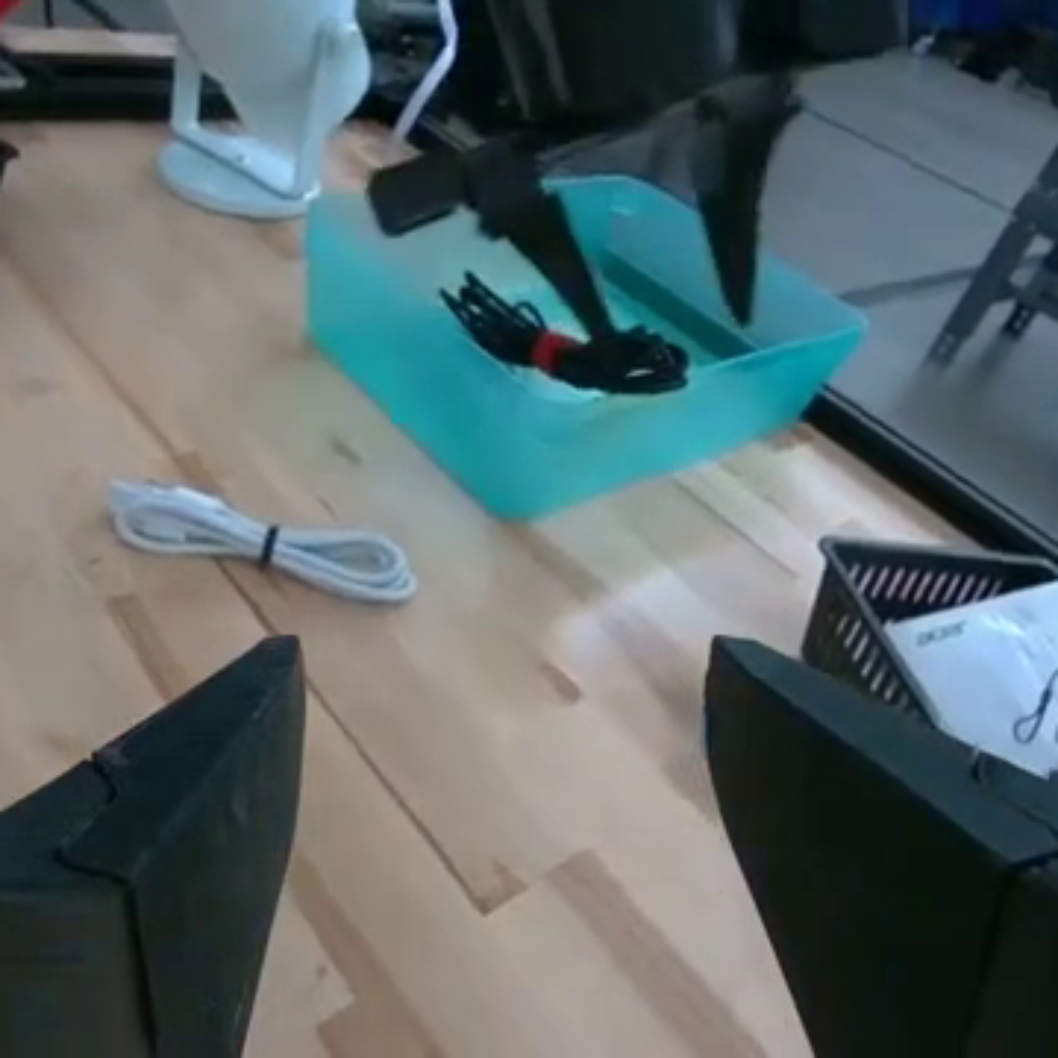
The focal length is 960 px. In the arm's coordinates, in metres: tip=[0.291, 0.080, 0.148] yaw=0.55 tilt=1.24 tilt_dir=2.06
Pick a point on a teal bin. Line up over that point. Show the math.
Teal bin: pixel (468, 412)
Where the gripper would land: below the image
Offset right in the image: about 0.029 m
Offset up in the image: about 0.269 m
Image right, in the arm's axes = (cos(yaw), sin(yaw)) = (cos(0.55), sin(0.55)) = (0.853, 0.523)
Image up, in the arm's axes = (-sin(yaw), cos(yaw)) = (-0.523, 0.853)
Move = offset right * image right + offset up * image up = 0.029 * (0.853, 0.523) + 0.269 * (-0.523, 0.853) = (-0.116, 0.245) m
Target = tip + move = (0.291, 0.080) + (-0.116, 0.245) = (0.175, 0.325) m
Length of the move = sqrt((-0.116)^2 + 0.245^2) = 0.271 m
Lined up before moving (within 0.02 m)? 0.271 >= 0.02, so no
